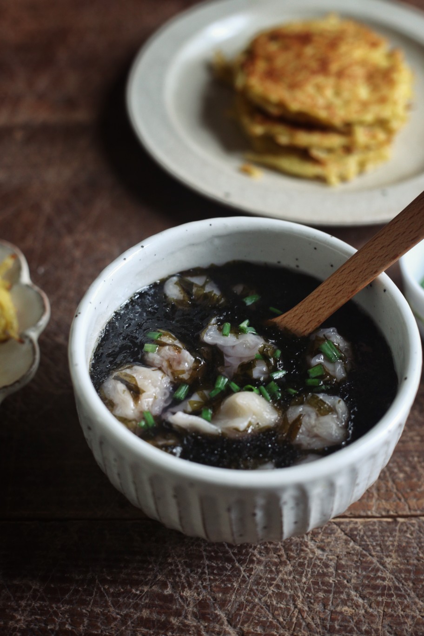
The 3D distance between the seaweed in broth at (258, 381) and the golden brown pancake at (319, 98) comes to twenty-three centimetres.
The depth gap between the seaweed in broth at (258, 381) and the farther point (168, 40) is twenty-four centimetres.
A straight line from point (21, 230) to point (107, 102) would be thirteen centimetres long.
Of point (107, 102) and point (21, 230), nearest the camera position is point (21, 230).
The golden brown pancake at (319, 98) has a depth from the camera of fifty-one centimetres.
